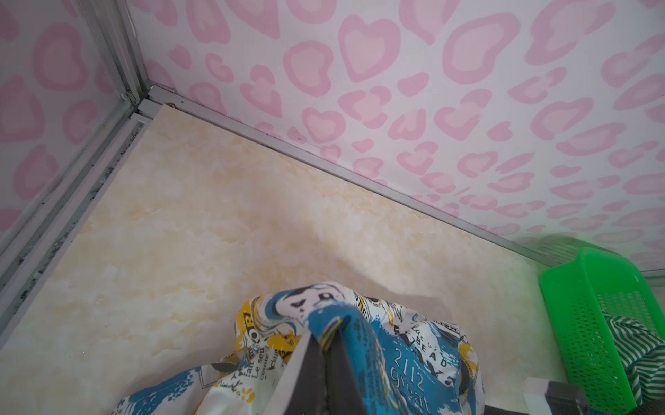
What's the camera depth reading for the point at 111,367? Approx. 235 millimetres
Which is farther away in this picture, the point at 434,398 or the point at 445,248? The point at 445,248
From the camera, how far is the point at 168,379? Approx. 235 millimetres
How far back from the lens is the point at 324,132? Approx. 396 millimetres
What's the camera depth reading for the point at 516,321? Approx. 472 millimetres
